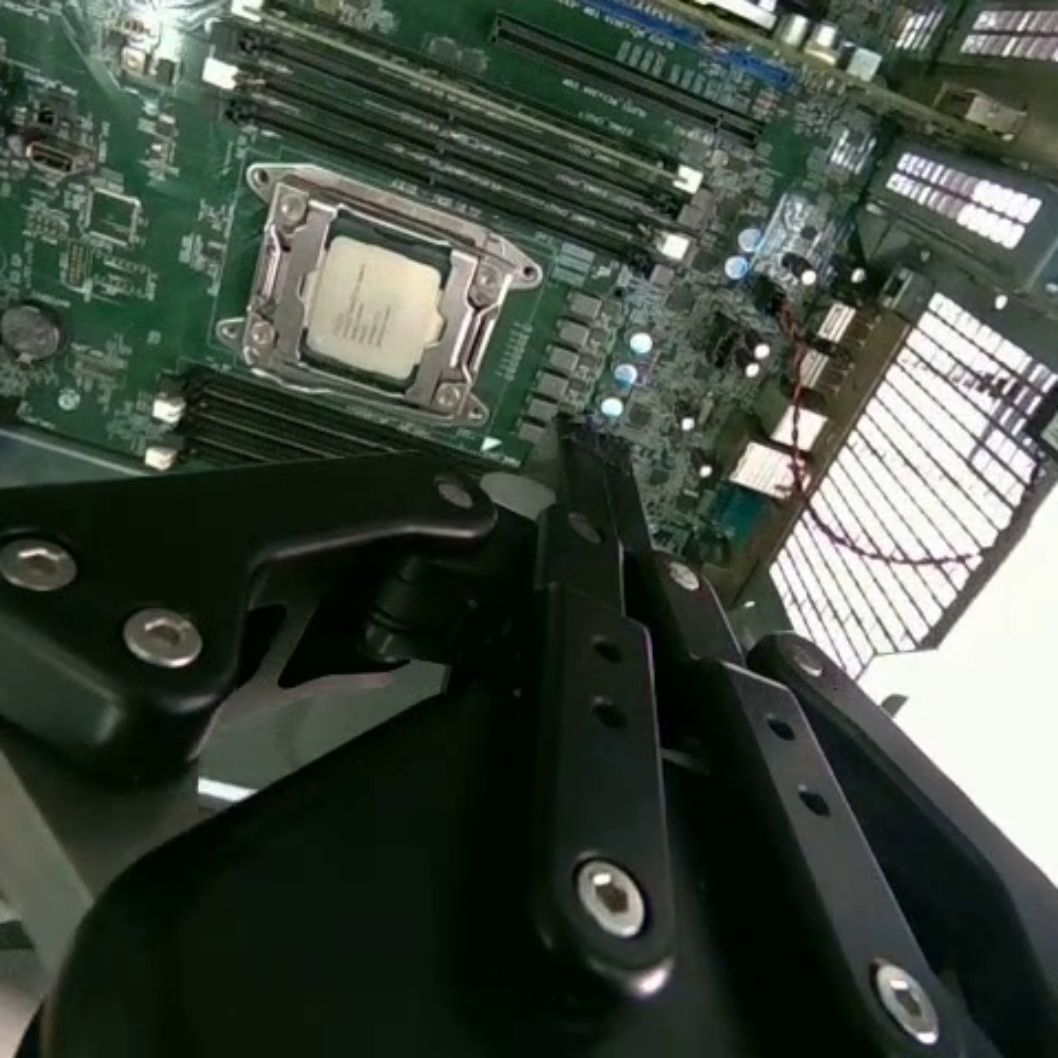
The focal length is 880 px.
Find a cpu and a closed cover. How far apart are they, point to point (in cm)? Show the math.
Cpu: pixel (375, 307), depth ≈ 30.2 cm
Closed cover: pixel (276, 263), depth ≈ 29.6 cm
Offset across the image ≈ 3.6 cm
Depth offset = 30.2 − 29.6 = 0.6 cm
Straight-line distance = √(offset across the image² + depth offset²) = √(3.6² + 0.6²) = 3.6 cm
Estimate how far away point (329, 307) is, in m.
0.30
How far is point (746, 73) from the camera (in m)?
0.27
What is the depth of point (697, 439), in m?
0.33
